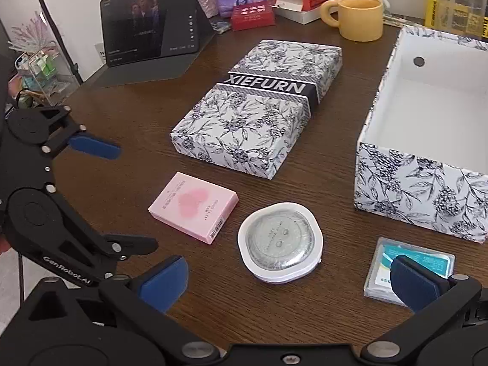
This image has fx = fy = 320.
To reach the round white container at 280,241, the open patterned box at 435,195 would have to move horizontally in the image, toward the left.
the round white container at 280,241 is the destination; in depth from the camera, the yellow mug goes closer
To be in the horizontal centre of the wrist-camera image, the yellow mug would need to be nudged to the left.
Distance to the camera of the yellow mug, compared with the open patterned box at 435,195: farther.
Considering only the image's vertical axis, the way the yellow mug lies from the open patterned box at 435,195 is up.
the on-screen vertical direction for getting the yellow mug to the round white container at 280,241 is down
